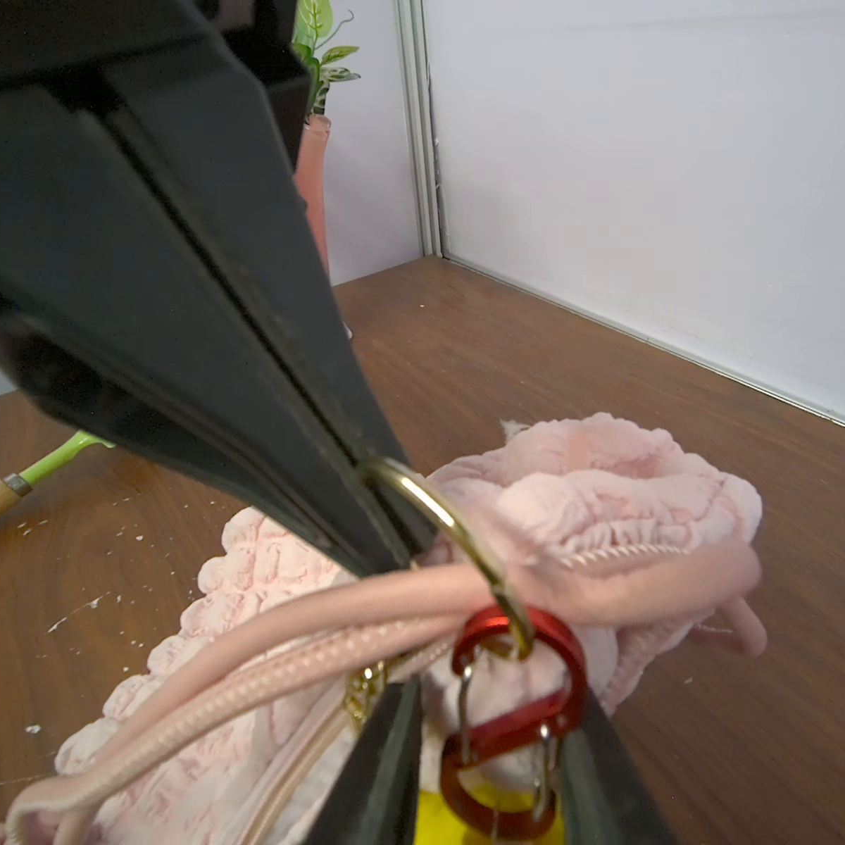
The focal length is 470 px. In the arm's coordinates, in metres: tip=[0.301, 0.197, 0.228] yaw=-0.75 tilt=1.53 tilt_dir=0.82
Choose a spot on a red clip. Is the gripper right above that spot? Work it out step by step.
Red clip: pixel (543, 720)
Going straight down, the gripper lands at: (468, 693)
Gap right in the picture ≈ 0.013 m
Gap up in the picture ≈ -0.010 m
Picture right, in the arm's axes = (cos(yaw), sin(yaw)) = (cos(-0.75), sin(-0.75)) = (0.732, -0.682)
Picture up, in the arm's axes = (-sin(yaw), cos(yaw)) = (0.682, 0.732)
Move = gap right * picture right + gap up * picture up = 0.013 * (0.732, -0.682) + (-0.010) * (0.682, 0.732) = (0.003, -0.016) m
Goal = tip + move = (0.301, 0.197) + (0.003, -0.016) = (0.304, 0.181) m
Distance to move = sqrt(0.003^2 + (-0.016)^2) = 0.016 m
Lined up (within 0.02 m)? 0.016 < 0.02, so yes
